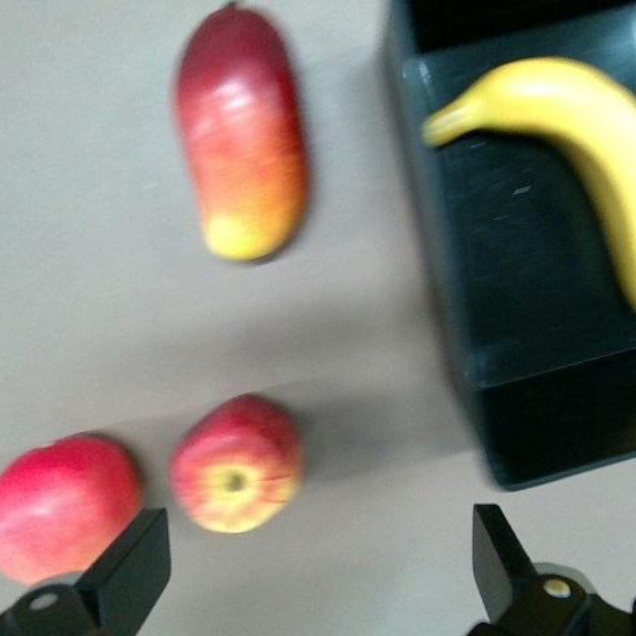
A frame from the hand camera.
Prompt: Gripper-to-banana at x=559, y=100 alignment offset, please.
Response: Right: 11.6 centimeters, then up: 17.0 centimeters

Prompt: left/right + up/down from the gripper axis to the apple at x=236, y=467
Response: Left: 5.2 centimeters, then down: 2.1 centimeters

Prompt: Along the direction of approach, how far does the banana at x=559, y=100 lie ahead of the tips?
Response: Approx. 11.8 centimeters

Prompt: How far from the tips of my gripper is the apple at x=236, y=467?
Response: Approx. 11.5 centimeters

